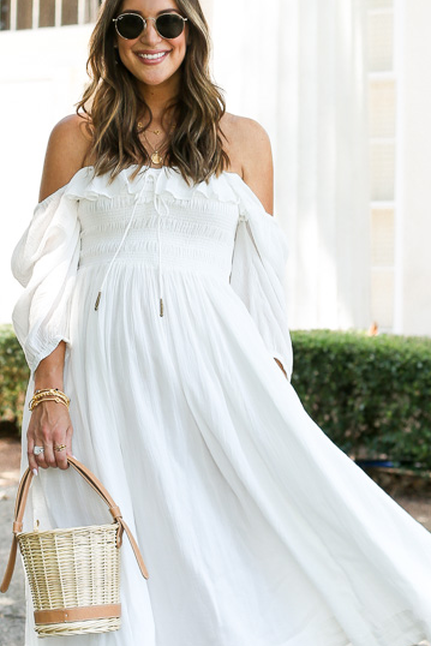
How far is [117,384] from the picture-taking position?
2.76 metres

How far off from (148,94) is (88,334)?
54 cm

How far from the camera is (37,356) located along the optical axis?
2791 mm

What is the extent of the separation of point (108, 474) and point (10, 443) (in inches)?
223

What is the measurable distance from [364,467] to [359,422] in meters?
0.32

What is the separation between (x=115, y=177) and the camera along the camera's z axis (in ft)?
9.24

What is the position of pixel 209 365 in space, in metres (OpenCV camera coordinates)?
(-0.01, 0.09, 2.76)

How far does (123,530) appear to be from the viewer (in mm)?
2649

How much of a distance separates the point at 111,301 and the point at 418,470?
14.1 ft

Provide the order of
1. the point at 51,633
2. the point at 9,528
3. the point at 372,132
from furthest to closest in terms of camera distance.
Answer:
the point at 372,132, the point at 9,528, the point at 51,633

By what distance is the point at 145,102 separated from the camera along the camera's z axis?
9.51 ft

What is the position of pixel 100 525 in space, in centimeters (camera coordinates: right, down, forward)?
(-23, 40, 268)

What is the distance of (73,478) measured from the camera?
9.04ft

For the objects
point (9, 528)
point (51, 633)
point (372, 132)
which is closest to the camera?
point (51, 633)

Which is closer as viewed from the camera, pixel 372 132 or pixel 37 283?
pixel 37 283

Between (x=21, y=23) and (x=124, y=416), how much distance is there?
363 inches

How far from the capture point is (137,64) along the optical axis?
9.24 ft

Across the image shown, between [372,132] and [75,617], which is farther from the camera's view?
[372,132]

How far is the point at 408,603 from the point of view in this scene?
2.67m

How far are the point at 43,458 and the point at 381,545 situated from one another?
0.68 metres

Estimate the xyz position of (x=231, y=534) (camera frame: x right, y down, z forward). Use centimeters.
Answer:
(3, 42, 275)

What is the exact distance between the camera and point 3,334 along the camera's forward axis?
7950 millimetres

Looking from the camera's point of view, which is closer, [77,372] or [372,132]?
[77,372]
